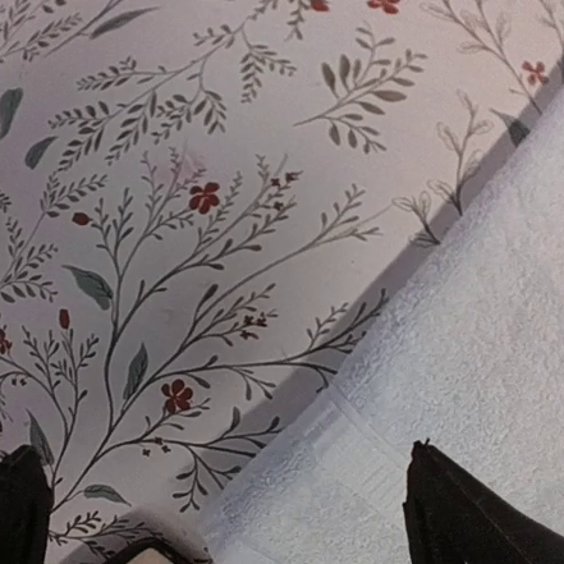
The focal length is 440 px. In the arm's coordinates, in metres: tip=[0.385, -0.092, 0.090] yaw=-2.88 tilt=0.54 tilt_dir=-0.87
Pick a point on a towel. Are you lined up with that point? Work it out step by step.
Towel: at (500, 357)
Going straight down, the gripper lands at: (278, 384)
Offset right in the image ≈ 0.097 m
Offset up in the image ≈ 0.010 m
Image right, in the arm's axes = (cos(yaw), sin(yaw)) = (cos(-2.88), sin(-2.88)) = (-0.966, -0.259)
Image up, in the arm's axes = (-sin(yaw), cos(yaw)) = (0.259, -0.966)
Move = offset right × image right + offset up × image up = 0.097 × (-0.966, -0.259) + 0.010 × (0.259, -0.966) = (-0.091, -0.035) m
New position = tip + move = (0.385, -0.092) + (-0.091, -0.035) = (0.294, -0.127) m
Distance to move = √((-0.091)² + (-0.035)²) = 0.097 m
Lined up (within 0.02 m)? 0.097 ≥ 0.02, so no
